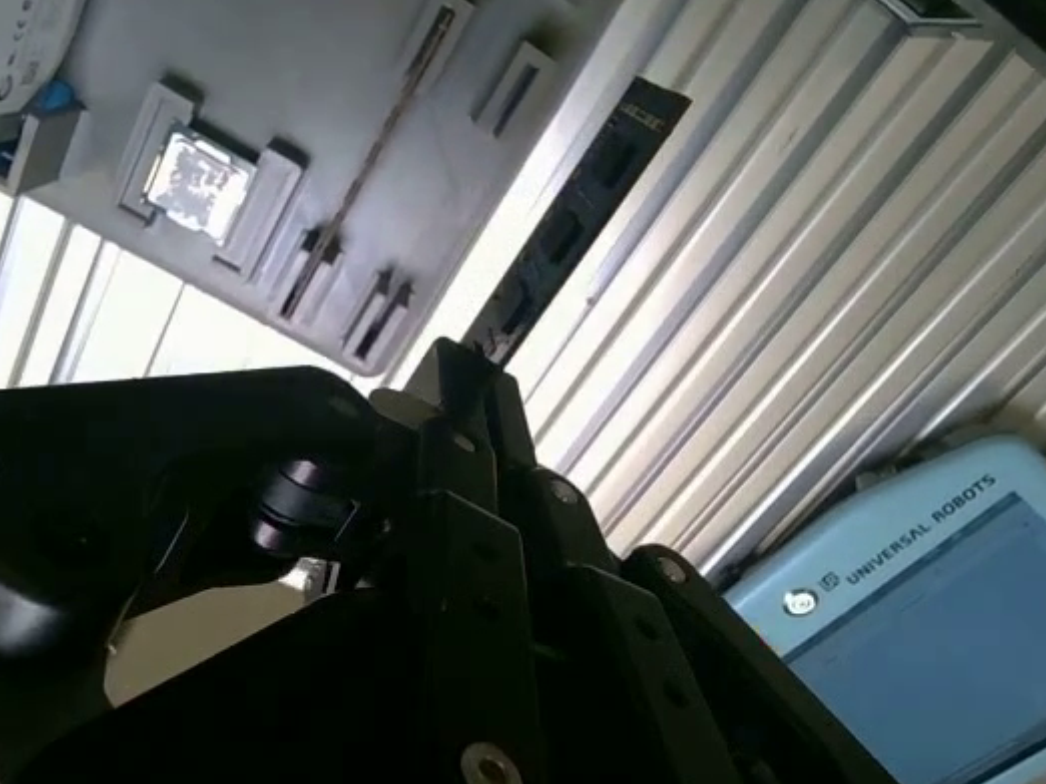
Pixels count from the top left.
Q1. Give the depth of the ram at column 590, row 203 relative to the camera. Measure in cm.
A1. 14.2

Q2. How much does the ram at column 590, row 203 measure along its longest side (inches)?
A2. 2.2

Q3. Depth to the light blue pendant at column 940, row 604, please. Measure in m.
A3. 0.393

